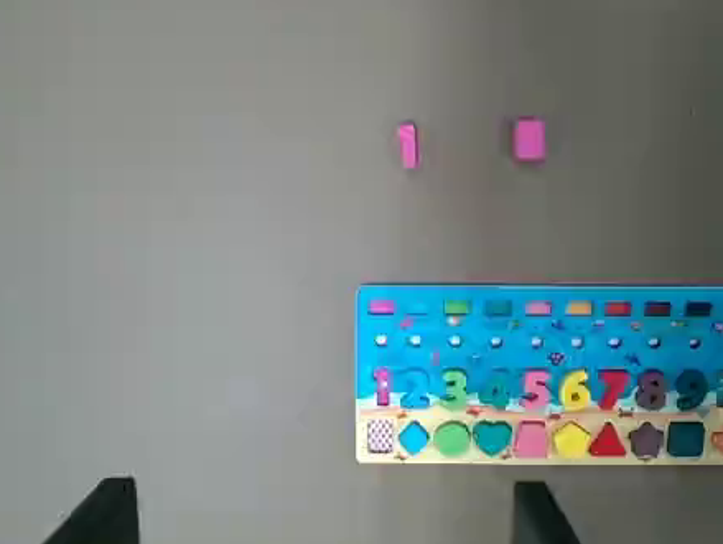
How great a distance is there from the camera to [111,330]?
2.022 ft

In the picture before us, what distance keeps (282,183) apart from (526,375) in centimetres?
29.5

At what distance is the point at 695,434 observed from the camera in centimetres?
62.4

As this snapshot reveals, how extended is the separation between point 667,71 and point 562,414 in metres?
0.332

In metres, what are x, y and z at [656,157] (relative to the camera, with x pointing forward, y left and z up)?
(0.582, -0.269, 0.105)

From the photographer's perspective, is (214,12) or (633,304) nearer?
(214,12)

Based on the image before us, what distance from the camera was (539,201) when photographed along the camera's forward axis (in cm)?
59.0

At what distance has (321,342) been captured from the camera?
0.615m

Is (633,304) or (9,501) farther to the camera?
(9,501)

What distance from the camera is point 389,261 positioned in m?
0.601

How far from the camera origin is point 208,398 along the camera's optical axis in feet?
2.054

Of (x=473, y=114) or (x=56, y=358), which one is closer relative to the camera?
(x=473, y=114)

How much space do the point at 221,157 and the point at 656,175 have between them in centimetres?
39.9

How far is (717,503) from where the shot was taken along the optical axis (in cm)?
63.6

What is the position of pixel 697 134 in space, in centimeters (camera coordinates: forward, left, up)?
(57.8, -30.5, 12.5)

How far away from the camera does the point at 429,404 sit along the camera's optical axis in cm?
62.1

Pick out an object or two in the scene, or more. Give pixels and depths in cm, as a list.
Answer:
- board (593, 371): 61.4 cm

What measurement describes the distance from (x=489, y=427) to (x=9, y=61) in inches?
22.17
